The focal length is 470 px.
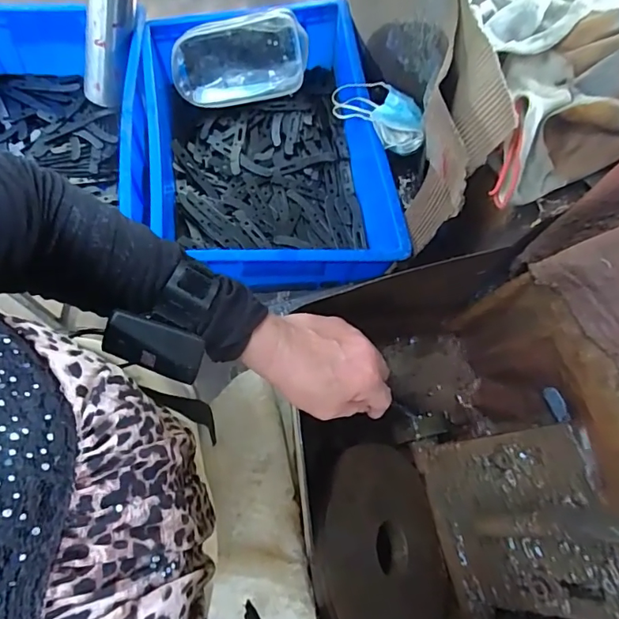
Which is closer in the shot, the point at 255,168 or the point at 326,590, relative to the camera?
the point at 326,590

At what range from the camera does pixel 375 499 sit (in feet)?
1.617

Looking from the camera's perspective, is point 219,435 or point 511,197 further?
point 219,435

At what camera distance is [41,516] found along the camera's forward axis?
167 millimetres

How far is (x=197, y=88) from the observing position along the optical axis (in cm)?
68.7

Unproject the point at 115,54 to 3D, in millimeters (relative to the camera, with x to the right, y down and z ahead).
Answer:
(-284, -370, 645)

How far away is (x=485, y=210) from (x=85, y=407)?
18.65 inches

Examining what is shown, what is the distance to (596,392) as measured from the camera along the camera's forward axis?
38.7cm

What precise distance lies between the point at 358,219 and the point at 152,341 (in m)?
0.425

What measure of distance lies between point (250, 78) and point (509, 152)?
428 mm

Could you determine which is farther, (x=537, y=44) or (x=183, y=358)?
(x=537, y=44)

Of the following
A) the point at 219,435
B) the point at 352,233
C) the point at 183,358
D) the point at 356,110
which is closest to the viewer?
the point at 183,358

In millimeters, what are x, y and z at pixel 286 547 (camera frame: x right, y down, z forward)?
(-26, 235, 477)

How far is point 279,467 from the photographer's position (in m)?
0.497

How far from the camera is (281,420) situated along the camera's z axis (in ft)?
1.697

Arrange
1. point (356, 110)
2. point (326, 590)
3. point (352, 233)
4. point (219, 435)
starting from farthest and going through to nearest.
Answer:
1. point (352, 233)
2. point (356, 110)
3. point (219, 435)
4. point (326, 590)

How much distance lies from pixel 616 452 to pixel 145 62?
72.4 centimetres

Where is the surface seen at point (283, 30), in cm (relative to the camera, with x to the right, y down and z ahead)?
(-4.0, -39.2, 64.7)

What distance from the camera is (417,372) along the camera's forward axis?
0.625 m

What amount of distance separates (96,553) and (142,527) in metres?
0.024

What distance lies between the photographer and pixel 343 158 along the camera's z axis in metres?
0.707

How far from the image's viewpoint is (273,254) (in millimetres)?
531

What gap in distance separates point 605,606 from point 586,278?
25.8cm
